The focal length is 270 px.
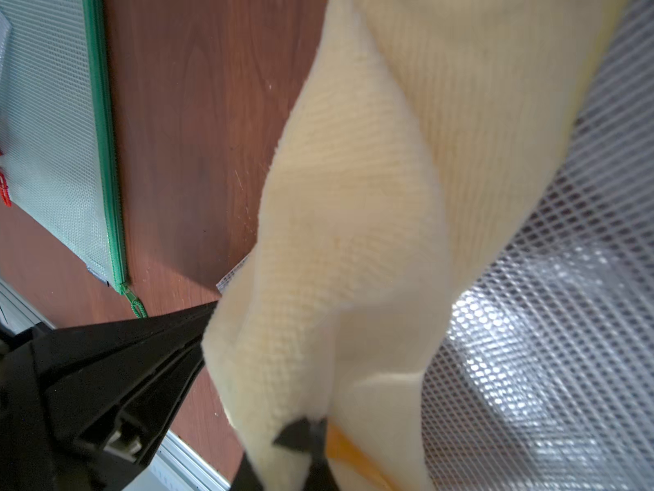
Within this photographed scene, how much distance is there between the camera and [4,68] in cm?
18.4

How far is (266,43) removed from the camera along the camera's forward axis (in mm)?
111

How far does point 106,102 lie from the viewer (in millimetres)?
151

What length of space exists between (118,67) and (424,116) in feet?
0.57

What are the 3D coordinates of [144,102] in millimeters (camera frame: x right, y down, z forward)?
(-105, -77, 145)

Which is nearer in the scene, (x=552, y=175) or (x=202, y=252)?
(x=552, y=175)

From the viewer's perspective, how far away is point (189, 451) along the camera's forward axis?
0.28 meters

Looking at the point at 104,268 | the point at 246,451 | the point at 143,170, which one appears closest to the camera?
the point at 246,451

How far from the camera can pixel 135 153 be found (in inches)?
6.33

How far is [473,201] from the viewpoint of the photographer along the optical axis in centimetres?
8.6

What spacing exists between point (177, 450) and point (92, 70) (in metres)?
0.34

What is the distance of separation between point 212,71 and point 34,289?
430mm

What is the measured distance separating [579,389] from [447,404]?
4.6cm

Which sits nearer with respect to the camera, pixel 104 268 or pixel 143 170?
pixel 143 170

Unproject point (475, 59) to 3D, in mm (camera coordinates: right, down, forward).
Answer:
(36, -43, 73)

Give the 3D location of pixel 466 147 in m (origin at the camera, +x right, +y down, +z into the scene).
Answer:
(0.037, -0.025, 0.080)

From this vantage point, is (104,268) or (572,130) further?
(104,268)

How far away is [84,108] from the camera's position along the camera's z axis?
16.2cm

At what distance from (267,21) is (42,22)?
16.9cm

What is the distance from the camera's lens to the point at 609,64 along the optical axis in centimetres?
8.1

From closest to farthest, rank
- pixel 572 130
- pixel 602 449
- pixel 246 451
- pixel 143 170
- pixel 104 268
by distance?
1. pixel 246 451
2. pixel 572 130
3. pixel 602 449
4. pixel 143 170
5. pixel 104 268

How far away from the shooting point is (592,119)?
8.6cm

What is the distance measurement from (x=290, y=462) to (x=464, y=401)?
95 millimetres
